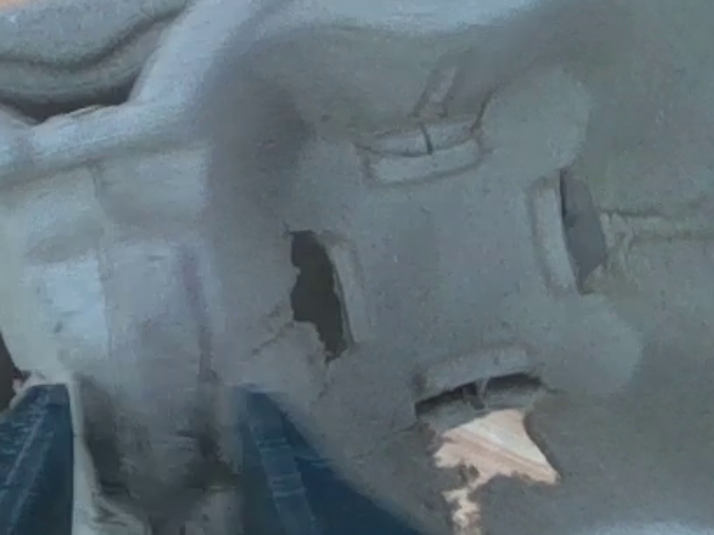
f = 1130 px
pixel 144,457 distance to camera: 14.0 cm
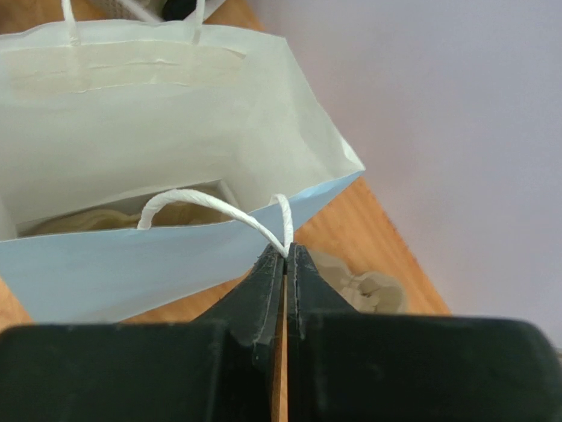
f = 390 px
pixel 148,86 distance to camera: 30.6 cm
